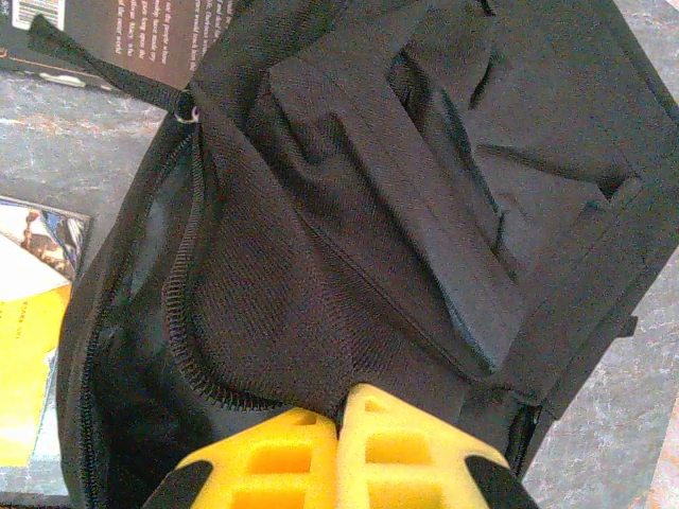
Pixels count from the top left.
In this picture, how far from the camera is the point at (453,486)? Reply in plain English.
=> Roughly 2.2 inches.
Is the point at (465,40) or the point at (114,194) the nearer one? Reply in plain English.
=> The point at (465,40) is nearer the lens.
what's the real distance the point at (114,194) to the point at (465,40)
Reply in plain English.
=> I get 8.8 inches.
Guess how far the point at (30,296) is from the lens. Reply in plain English.
=> The camera is 9.5 inches from the point at (30,296).
I wonder if the point at (414,130) is further away from the camera than the point at (552,434). True or false?
=> False.
Under 20 inches from the camera, the point at (536,59)? True or false?
=> True.
